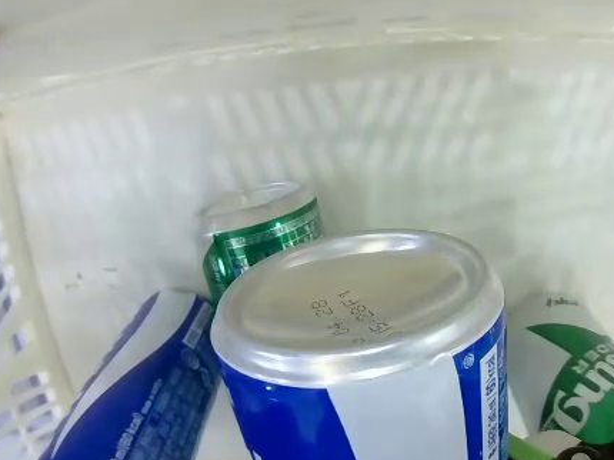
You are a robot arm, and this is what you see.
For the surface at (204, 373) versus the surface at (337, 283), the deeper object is the surface at (204, 373).
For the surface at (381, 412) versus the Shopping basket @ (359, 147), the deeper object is the Shopping basket @ (359, 147).
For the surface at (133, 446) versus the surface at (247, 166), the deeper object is the surface at (247, 166).
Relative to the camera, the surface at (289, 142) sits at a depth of 22.6 cm.
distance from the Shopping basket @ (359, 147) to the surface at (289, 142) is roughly 3.1 cm
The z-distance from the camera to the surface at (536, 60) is 20.2 cm.
